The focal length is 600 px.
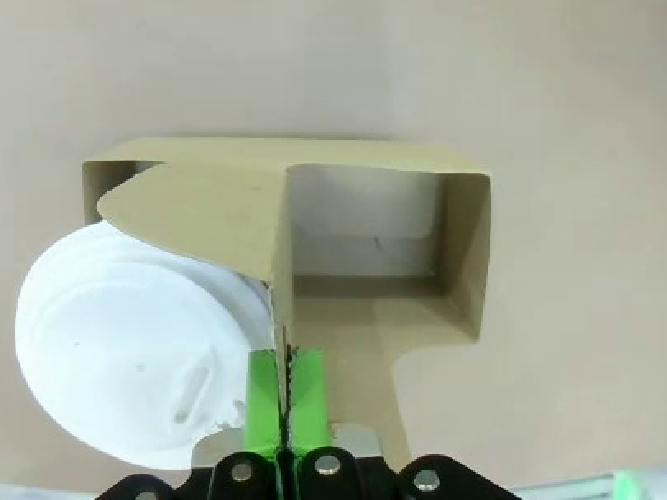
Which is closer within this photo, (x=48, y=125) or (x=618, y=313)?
(x=48, y=125)

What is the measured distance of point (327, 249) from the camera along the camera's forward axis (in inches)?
17.25

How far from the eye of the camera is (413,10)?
1.337 ft

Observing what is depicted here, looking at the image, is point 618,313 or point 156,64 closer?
point 156,64

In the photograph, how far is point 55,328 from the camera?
0.244 meters

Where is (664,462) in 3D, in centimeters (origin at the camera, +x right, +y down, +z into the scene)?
(32.9, 20.8, 49.7)

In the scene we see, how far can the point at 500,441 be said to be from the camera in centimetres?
47.6

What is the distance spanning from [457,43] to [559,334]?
24.2 centimetres

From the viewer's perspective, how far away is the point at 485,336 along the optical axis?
0.457 meters

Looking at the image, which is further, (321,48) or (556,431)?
(556,431)

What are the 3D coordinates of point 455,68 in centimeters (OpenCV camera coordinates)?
(9.1, -13.2, 41.7)

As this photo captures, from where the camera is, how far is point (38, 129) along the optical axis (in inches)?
15.95

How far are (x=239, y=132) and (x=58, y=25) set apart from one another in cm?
16.3

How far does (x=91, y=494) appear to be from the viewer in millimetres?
464

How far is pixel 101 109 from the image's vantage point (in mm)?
406

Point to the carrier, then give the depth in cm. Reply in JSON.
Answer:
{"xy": [385, 186], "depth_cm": 43.2}

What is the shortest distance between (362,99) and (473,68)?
0.087 m
